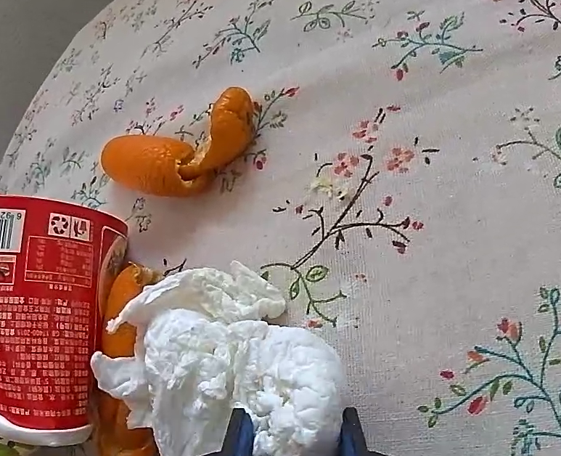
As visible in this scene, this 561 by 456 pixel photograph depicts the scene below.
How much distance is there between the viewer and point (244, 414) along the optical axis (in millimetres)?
105

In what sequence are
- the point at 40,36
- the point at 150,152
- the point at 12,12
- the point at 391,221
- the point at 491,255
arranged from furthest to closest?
1. the point at 40,36
2. the point at 12,12
3. the point at 150,152
4. the point at 391,221
5. the point at 491,255

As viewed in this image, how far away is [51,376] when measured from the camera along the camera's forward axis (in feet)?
0.439

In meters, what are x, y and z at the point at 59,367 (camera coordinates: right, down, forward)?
(-0.077, 0.045, 0.137)

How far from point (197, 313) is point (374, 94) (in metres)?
0.105

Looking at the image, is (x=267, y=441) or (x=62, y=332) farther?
(x=62, y=332)

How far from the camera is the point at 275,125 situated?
190mm

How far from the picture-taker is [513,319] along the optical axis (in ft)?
0.367

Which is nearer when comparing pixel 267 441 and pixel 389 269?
pixel 267 441

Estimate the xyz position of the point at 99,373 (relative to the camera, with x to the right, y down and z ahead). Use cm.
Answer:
(-6.1, 4.6, 13.5)

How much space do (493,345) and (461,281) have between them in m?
0.022

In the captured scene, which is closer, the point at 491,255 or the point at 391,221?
the point at 491,255

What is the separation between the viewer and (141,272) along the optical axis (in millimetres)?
168

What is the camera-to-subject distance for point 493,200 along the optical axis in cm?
12.8

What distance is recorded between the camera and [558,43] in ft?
0.442

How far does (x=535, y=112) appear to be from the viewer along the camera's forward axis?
0.131 m

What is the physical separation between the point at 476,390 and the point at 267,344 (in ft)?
0.200

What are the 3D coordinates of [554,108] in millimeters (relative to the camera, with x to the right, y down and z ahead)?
(91, -45, 128)

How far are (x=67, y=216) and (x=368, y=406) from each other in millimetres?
125

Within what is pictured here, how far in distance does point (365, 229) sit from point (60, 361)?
0.376 ft

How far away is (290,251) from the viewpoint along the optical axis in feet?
0.526

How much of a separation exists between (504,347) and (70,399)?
0.142m

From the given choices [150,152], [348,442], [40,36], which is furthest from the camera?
[40,36]
